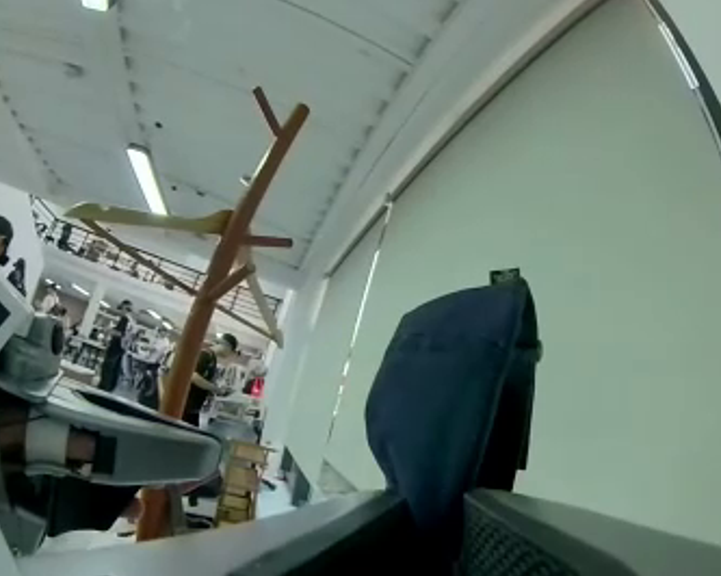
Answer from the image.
Estimate how far from the lens the point at column 366, row 102 is. (in cm) No need to be exact.
Answer:
About 198 cm
Estimate how far from the lens the point at column 466, row 144 is. (in cm) No need to be exact.
Answer:
About 138 cm
Estimate how far from the lens the point at column 304, row 176 is. (in cm) No need to be exact.
Answer:
About 287 cm
